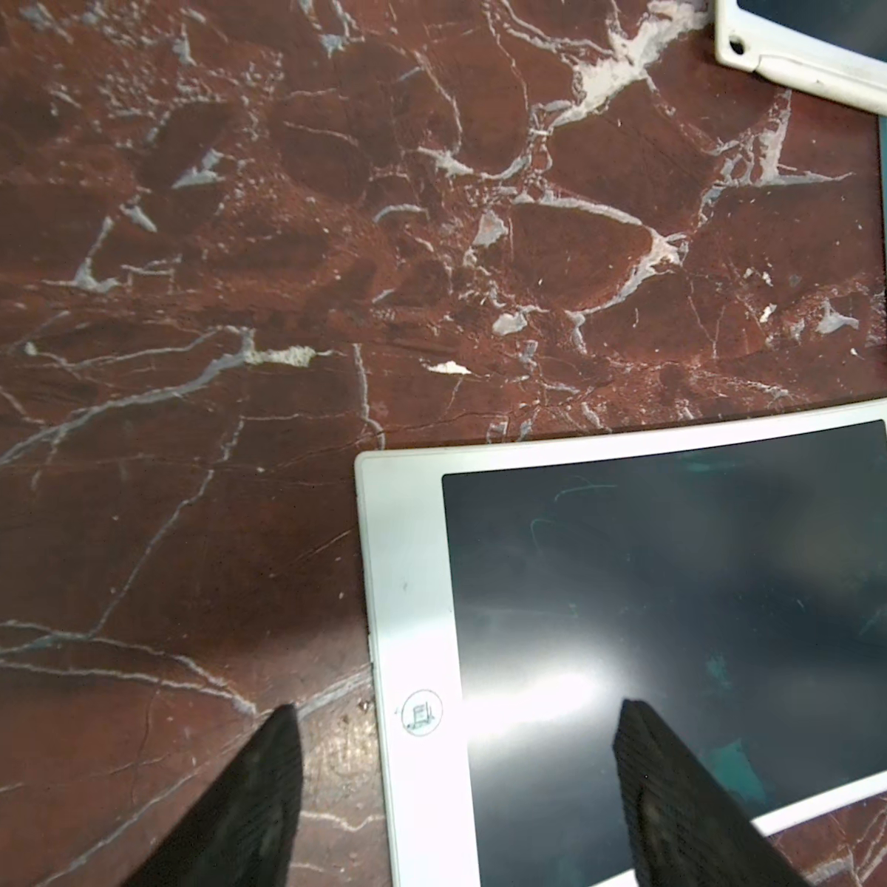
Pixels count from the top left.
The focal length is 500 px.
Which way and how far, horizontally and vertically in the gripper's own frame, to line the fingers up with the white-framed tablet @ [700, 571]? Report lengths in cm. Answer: Right: 9.3 centimeters and down: 4.1 centimeters.
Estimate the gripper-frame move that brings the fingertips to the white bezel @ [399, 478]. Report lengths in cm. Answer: Left: 2.0 centimeters, up: 0.5 centimeters and forward: 7.7 centimeters.
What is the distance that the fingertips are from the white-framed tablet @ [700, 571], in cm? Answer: Roughly 13.5 centimeters.
